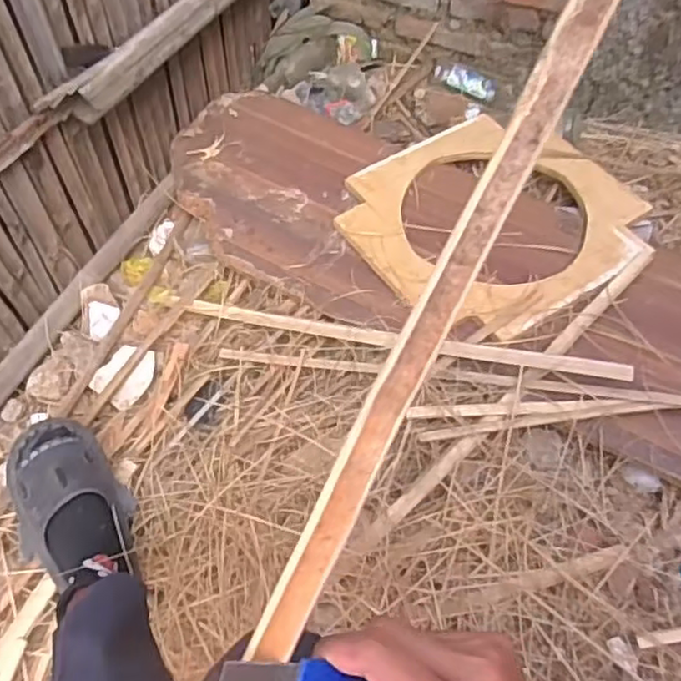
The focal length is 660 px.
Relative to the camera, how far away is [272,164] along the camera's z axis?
4.351 ft

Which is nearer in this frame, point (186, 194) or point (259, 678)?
point (259, 678)

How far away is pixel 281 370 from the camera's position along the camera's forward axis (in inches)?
41.21

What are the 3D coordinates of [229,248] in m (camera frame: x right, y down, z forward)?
(-0.206, -0.164, 1.206)

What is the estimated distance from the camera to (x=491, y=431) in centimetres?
98.9

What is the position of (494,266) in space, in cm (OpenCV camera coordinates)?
(26.1, -12.3, 117.3)

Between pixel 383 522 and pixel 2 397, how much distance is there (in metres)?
0.617

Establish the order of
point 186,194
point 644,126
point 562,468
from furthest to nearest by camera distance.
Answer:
1. point 644,126
2. point 186,194
3. point 562,468

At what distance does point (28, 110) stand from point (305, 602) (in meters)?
0.929

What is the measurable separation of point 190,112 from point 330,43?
15.84 inches

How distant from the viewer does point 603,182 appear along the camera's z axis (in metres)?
1.248

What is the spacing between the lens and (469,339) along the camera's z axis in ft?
3.565

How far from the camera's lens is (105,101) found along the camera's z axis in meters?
1.032

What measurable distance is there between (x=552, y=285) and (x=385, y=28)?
2.560 feet

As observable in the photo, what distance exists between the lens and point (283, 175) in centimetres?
131.1

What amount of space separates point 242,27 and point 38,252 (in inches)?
28.40

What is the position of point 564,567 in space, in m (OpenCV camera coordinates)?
(0.307, 0.317, 0.925)

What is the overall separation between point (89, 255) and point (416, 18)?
88.8 centimetres

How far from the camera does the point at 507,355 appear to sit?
3.374ft

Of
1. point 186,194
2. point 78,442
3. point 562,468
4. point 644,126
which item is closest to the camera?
point 78,442

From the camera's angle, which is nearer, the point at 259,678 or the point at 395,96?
the point at 259,678

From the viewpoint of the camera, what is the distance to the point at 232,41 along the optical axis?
4.730ft

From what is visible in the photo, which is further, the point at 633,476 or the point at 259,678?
the point at 633,476
